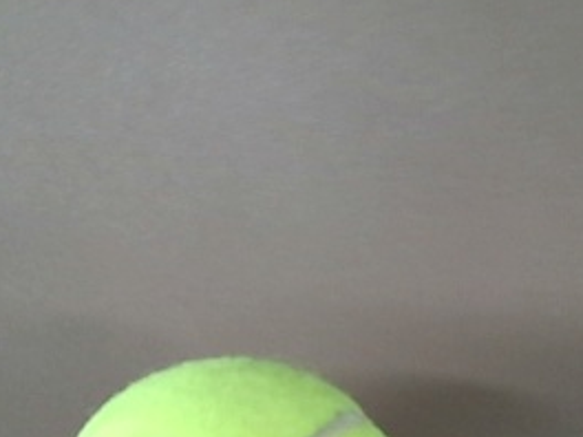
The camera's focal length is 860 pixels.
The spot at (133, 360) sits 22.4 cm from the camera.
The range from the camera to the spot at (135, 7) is 22.7 cm.
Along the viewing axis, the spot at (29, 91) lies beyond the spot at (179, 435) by 10.5 cm.
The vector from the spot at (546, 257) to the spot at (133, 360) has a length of 10.9 cm.
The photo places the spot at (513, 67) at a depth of 20.9 cm.
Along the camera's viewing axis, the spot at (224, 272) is 22.0 cm out.
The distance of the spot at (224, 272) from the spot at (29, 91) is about 7.3 cm.
